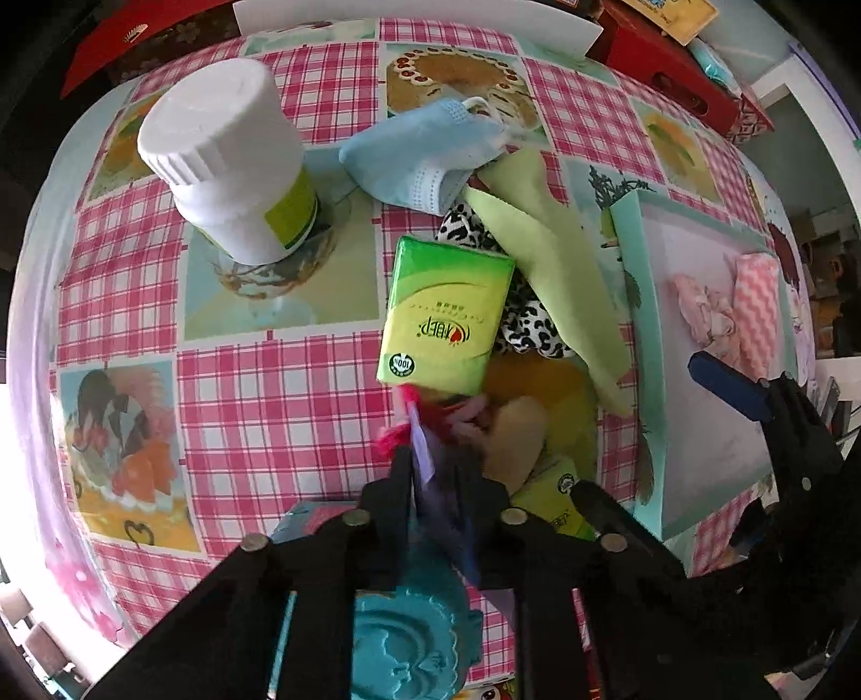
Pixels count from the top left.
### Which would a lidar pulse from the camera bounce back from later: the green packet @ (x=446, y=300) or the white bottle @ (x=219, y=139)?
The green packet.

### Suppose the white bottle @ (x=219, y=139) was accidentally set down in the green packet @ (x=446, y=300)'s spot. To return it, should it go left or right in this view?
Left.

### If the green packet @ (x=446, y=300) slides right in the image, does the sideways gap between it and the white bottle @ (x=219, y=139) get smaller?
No.

